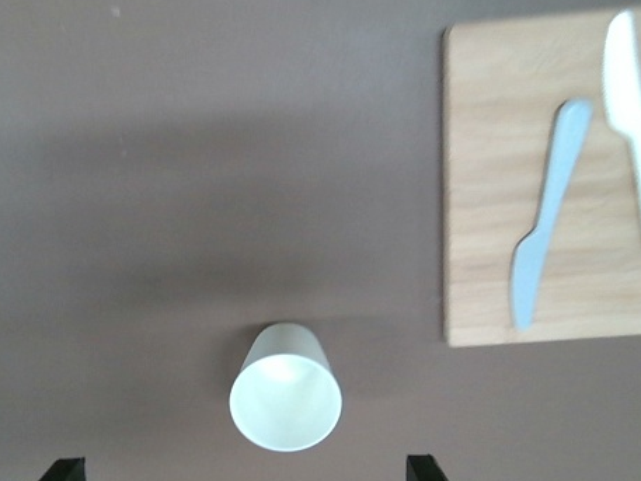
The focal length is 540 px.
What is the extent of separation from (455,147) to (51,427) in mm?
407

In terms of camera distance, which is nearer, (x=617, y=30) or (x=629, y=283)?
(x=617, y=30)

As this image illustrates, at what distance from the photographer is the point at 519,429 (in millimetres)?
472

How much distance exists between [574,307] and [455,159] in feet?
0.504

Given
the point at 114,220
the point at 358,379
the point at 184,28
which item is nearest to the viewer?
the point at 184,28

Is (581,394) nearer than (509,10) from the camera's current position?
No

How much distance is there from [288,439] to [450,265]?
0.178m

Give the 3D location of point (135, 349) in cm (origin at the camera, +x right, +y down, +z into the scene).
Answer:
(-15.4, 9.1, 43.7)

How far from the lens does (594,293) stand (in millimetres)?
431

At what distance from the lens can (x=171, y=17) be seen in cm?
37.7

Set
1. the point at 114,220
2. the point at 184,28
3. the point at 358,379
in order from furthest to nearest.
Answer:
the point at 358,379
the point at 114,220
the point at 184,28

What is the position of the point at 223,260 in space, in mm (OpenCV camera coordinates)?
(-76, 16, 422)

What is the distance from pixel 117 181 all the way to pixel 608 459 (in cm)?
47.7

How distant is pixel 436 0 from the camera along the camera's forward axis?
1.262 feet

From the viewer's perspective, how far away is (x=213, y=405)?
0.454 m

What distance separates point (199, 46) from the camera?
0.383 meters

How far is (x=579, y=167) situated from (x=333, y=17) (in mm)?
206

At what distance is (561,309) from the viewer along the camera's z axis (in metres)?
0.433

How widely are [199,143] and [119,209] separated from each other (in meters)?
0.081

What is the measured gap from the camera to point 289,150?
404 mm

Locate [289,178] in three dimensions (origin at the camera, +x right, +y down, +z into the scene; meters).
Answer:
(-0.024, -0.046, 0.409)

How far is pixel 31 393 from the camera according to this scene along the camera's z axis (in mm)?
442

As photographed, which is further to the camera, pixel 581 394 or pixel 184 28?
pixel 581 394
